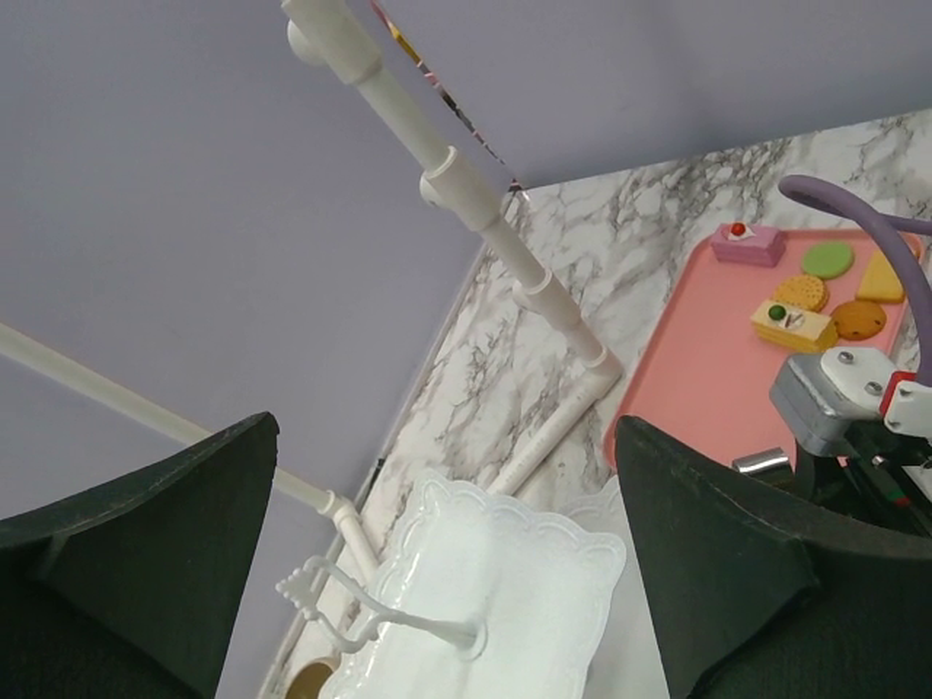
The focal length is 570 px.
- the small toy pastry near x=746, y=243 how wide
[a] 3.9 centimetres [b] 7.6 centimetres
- [a]
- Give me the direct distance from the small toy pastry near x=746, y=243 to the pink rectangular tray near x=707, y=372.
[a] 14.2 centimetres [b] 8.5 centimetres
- [a]
